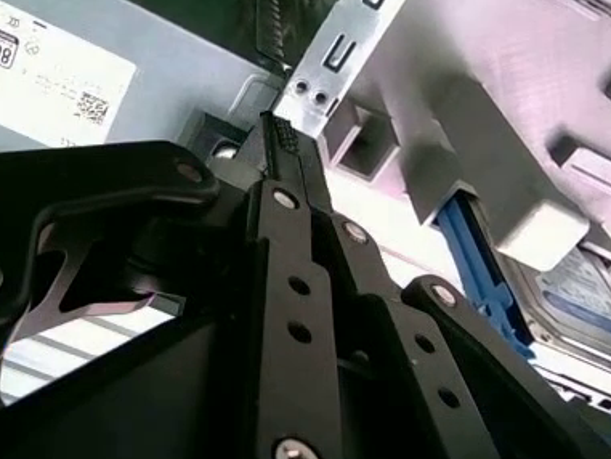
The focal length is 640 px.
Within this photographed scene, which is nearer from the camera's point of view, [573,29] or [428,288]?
[428,288]

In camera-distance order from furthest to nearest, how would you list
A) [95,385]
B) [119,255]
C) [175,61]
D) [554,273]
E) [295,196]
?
[554,273]
[175,61]
[295,196]
[119,255]
[95,385]

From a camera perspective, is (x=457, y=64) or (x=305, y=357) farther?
(x=457, y=64)

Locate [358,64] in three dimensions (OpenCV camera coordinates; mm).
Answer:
(16, -50, 193)

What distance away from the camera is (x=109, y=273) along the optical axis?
0.108 metres

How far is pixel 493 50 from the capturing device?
1.205 ft

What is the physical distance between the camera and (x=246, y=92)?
0.688 feet

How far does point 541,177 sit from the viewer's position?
0.917 ft

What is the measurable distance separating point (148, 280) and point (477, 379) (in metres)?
0.057

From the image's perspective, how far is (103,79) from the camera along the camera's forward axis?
20.4 centimetres

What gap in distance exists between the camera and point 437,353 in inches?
3.83

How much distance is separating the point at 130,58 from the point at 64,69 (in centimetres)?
2.3

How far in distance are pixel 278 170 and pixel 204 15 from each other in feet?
0.339

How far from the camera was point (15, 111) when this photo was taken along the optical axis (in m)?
0.208

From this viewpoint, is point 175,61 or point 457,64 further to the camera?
point 457,64

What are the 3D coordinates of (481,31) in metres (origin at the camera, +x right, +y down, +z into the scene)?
(0.097, -0.111, 0.360)

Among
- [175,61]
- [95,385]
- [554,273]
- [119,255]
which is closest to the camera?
[95,385]

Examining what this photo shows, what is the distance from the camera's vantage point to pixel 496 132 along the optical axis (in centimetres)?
32.3

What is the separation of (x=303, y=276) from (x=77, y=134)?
14.7cm

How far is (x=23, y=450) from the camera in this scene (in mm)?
58

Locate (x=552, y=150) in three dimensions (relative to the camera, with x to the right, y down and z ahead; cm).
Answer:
(15.0, -4.9, 40.4)

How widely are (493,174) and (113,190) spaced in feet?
0.778

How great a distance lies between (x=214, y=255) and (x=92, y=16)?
11.9cm
